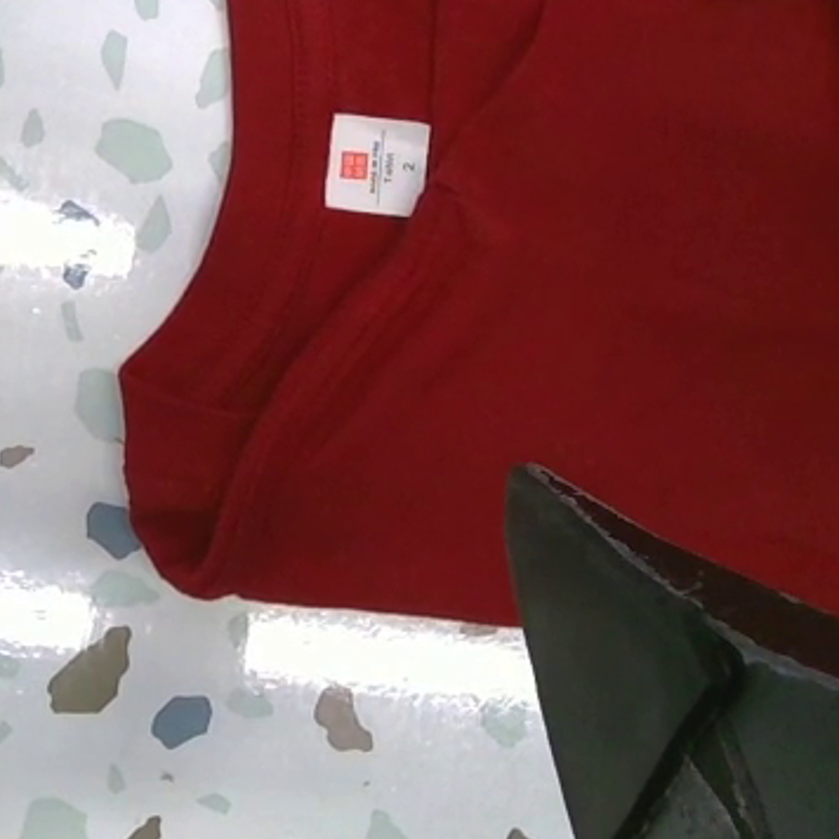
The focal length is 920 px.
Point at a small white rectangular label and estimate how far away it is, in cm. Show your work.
Position in the image: (380, 154)
Edge pixels: (330, 160), (424, 171)
Size in the image = √((424 − 330)² + (171 − 160)²) = 95 px
Physical size ≈ 2.5 cm
Depth = focal length × physical size ÷ size in the image = 920 × 2.5 ÷ 95 = 24.2 cm
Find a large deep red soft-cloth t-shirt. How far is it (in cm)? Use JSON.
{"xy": [698, 12], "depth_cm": 24.5}
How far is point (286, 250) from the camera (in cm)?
23.5
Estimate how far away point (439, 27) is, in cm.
24.1
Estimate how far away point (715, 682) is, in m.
0.076
